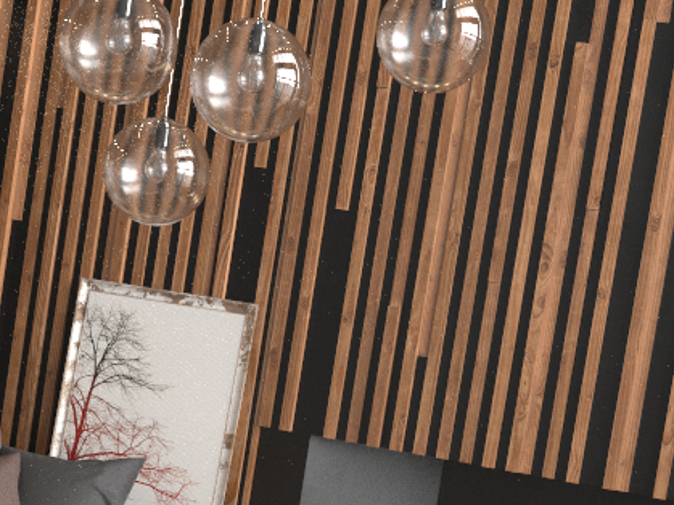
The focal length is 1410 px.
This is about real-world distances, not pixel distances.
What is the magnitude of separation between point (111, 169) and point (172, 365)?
229 centimetres

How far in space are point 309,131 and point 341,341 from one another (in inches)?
31.0

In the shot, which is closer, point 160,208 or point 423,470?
point 160,208

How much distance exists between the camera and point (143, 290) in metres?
5.35

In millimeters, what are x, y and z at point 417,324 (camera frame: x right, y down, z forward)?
(287, 261, 5098)

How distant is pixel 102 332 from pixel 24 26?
1245mm

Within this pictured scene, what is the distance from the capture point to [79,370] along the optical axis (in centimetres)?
536

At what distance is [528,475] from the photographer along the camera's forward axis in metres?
5.43

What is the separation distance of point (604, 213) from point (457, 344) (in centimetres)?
68

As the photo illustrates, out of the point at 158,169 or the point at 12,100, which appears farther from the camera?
the point at 12,100

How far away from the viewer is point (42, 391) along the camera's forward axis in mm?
5468

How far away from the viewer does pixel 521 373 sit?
500 cm

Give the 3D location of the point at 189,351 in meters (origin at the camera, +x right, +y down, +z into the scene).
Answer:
(-0.56, 0.37, 5.27)

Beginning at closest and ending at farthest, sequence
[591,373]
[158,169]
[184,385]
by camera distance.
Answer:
[158,169] → [591,373] → [184,385]

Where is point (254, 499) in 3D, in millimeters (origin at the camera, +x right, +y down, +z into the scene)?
(-309, 931, 5245)

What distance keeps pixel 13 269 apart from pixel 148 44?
2932mm

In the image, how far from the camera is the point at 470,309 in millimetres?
5072

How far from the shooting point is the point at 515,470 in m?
4.98

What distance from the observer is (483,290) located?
5.08m

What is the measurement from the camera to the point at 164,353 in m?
5.29

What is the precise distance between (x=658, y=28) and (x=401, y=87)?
35.6 inches

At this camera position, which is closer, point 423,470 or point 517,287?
point 517,287

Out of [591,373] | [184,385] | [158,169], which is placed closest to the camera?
[158,169]
